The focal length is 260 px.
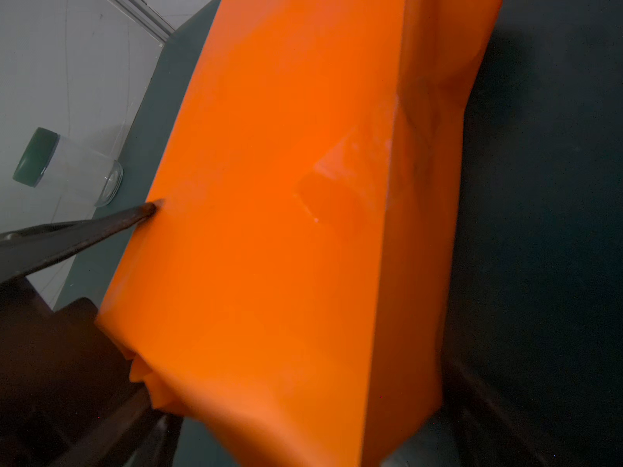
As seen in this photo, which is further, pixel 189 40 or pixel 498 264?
pixel 189 40

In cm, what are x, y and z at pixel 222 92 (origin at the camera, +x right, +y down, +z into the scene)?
(-4.2, -6.2, 12.2)

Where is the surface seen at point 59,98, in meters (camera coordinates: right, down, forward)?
(-0.463, -0.232, 0.478)

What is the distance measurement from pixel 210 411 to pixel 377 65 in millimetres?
89

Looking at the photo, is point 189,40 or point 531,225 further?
point 189,40

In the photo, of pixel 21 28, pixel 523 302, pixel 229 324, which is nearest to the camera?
pixel 229 324

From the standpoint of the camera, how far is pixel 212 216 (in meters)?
0.09

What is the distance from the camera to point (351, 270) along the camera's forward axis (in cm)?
5.1

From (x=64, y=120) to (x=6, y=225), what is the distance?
197 millimetres

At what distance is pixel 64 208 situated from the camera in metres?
0.50

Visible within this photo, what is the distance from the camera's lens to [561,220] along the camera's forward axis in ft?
0.31

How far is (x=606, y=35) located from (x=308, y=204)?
14.6 centimetres

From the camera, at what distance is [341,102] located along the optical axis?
0.213 feet

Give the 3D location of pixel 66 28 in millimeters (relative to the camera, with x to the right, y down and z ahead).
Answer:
(-449, -352, 473)

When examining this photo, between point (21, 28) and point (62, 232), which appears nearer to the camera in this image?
point (62, 232)

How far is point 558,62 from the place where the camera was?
0.11m

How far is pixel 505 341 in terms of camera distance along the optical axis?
97 millimetres

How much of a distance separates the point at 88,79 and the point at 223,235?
65.2cm

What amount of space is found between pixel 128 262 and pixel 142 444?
75mm

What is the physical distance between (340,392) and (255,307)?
0.03 meters

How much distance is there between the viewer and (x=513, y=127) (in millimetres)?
114

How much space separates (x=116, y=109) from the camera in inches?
21.32

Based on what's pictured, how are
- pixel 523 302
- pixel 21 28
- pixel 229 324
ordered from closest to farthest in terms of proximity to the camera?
1. pixel 229 324
2. pixel 523 302
3. pixel 21 28
